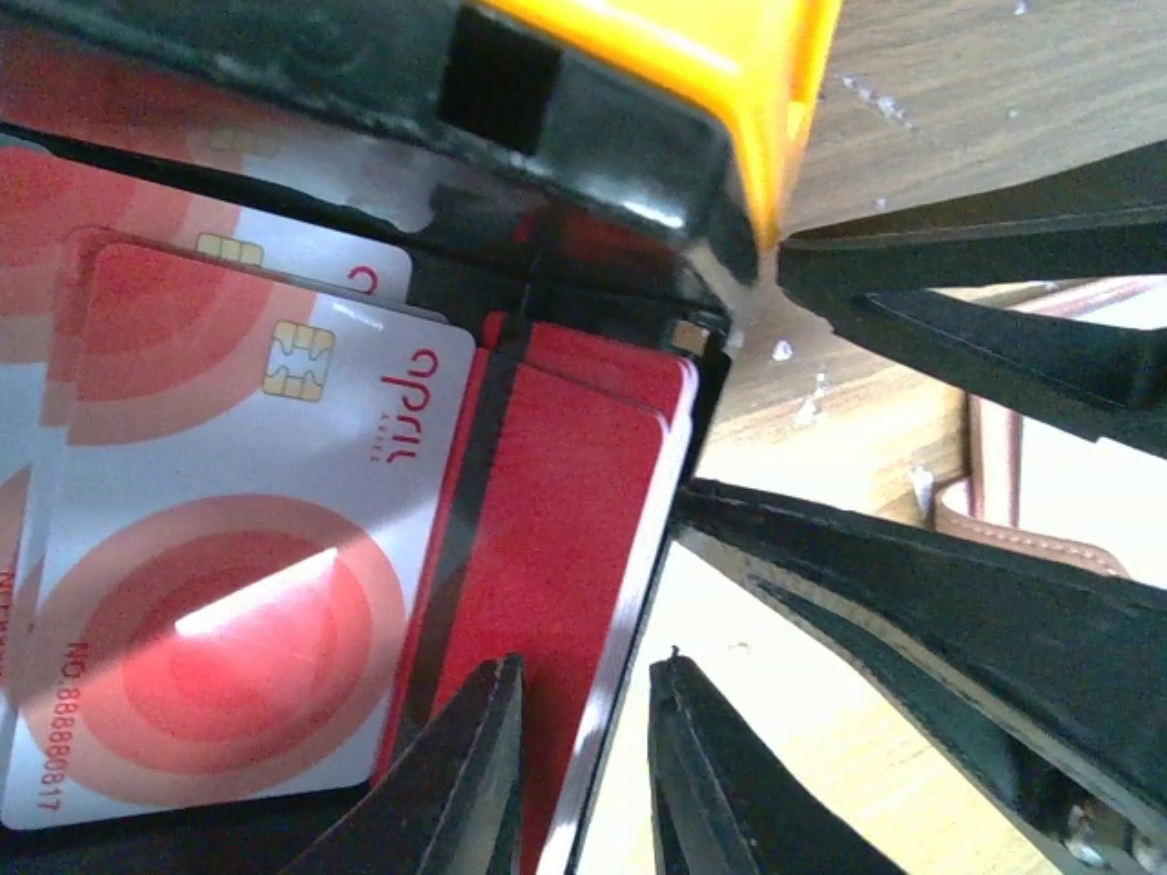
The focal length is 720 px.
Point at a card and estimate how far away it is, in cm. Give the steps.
Position in the image: (261, 427)
Endpoints: (51, 532), (413, 597)
Apparent size = sqrt((413 - 51)^2 + (597 - 532)^2) = 368 px
Actual size: about 5.2 cm
Depth = focal length * actual size / apparent size = 720 * 5.2 / 368 = 10.2 cm
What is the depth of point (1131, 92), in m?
0.173
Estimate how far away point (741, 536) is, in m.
0.091
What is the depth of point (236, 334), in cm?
9.9
